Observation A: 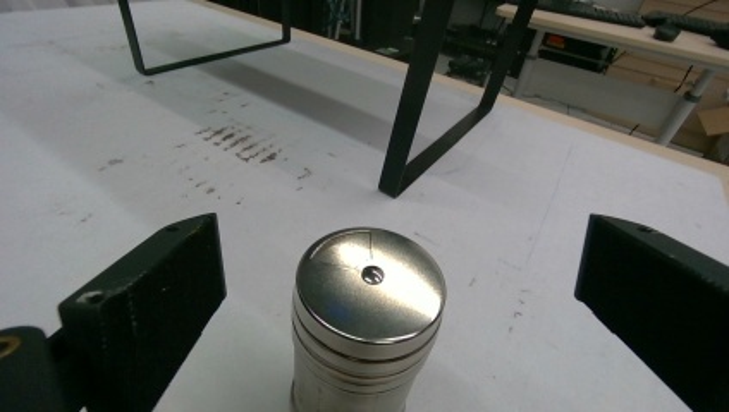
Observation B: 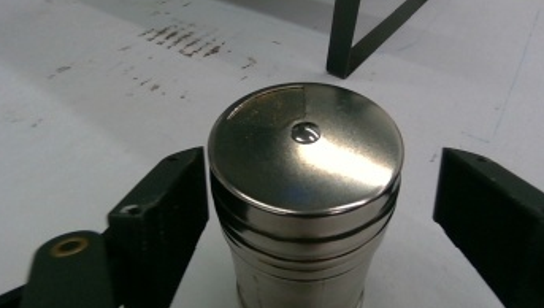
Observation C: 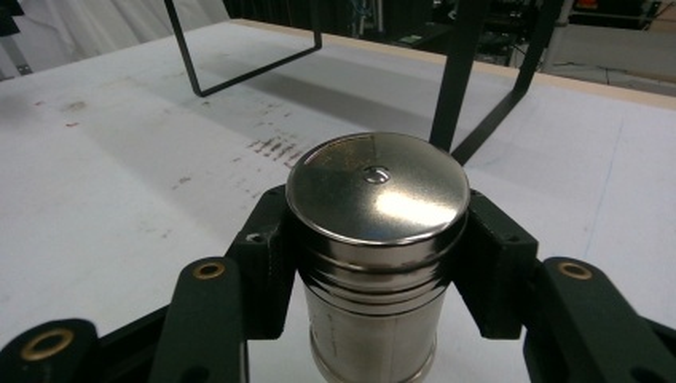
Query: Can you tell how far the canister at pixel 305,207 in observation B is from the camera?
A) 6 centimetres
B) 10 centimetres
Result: A
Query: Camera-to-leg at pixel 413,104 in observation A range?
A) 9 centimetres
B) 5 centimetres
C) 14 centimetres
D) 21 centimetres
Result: D
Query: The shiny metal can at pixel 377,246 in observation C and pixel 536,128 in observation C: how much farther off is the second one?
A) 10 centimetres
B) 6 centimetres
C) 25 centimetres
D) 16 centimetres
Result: C
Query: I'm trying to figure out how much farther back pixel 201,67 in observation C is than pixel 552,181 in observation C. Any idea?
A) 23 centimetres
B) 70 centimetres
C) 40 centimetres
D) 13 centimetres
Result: A
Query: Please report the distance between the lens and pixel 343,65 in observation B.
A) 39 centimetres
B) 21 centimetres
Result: B
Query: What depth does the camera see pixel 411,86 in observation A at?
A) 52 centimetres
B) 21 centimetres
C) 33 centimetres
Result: B
